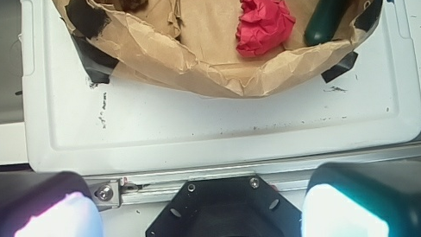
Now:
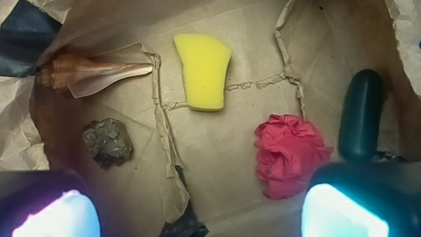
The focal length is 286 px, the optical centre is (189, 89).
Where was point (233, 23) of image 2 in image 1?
out of view
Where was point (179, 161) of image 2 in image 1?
[180, 16]
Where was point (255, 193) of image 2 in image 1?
[231, 55]
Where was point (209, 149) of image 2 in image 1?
[204, 15]
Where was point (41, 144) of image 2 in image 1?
out of view
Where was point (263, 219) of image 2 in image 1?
[232, 75]
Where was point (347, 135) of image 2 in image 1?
[311, 24]
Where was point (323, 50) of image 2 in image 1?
out of view
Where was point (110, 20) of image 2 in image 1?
out of view
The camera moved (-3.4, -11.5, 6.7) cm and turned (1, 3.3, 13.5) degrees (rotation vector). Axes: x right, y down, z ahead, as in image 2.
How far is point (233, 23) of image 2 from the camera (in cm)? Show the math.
Same point in image 1: out of view, so can't triangulate
Estimated depth ≈ 23.2 cm
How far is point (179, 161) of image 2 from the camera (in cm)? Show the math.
Same point in image 1: (180, 16)
Lens distortion: small
Corrected for the turn = (180, 16) rotated by (-1, -3.3, -13.5) degrees = (147, 27)
Disparity in y = 27 − 161 = -134 px
Pixels from centre = 27 − 89 = -62 px
Depth = (focal length × move down − pixels from centre × move ahead) / disparity = (286 × (-11.5) − (-62) × 6.7) / (-134) = (-3289 − (-415.4)) / (-134) = -2873.6 / (-134) = 21.4 cm
